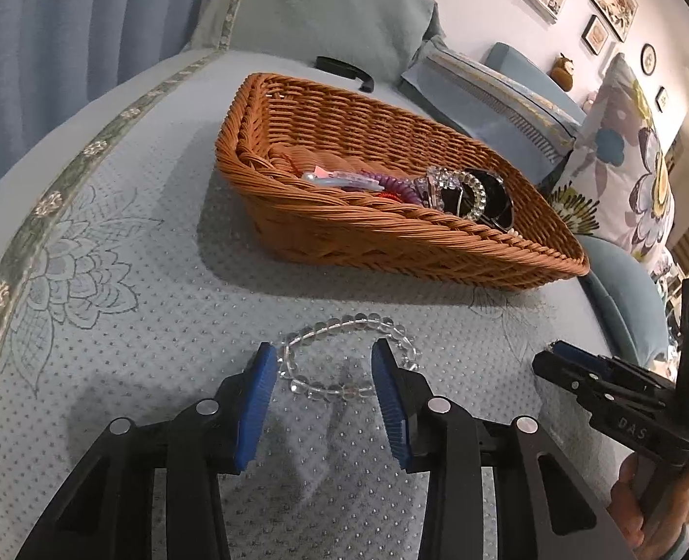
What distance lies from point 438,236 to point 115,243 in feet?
0.56

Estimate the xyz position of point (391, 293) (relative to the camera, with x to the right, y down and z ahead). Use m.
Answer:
(0.028, 0.008, 0.178)

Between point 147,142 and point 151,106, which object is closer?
point 147,142

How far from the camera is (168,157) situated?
196 mm

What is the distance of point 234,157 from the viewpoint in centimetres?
10.0

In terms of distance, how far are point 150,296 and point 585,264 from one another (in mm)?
299

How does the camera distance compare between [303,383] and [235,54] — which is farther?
[235,54]

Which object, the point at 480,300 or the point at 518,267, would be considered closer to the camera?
the point at 518,267

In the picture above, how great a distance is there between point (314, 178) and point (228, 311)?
93mm

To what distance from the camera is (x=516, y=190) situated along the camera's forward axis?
27.4 cm

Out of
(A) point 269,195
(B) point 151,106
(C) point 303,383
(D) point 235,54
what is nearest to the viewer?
(A) point 269,195

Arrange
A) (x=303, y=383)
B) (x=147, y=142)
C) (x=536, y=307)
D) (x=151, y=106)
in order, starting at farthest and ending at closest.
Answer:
(x=151, y=106) > (x=536, y=307) > (x=147, y=142) > (x=303, y=383)

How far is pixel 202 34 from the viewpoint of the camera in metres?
0.63

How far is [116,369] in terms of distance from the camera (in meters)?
0.10

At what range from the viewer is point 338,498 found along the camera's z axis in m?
0.10

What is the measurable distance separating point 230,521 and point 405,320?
135 millimetres

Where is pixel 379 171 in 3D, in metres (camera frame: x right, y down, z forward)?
(0.032, -0.098, 0.259)

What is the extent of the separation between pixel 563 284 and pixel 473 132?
457 mm

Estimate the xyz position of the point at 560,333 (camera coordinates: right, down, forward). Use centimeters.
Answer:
(20.5, 5.0, 22.6)

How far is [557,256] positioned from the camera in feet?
0.56

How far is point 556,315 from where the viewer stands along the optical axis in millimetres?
244

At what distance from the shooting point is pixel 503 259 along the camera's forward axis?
14.2 centimetres

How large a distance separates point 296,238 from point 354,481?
110 millimetres
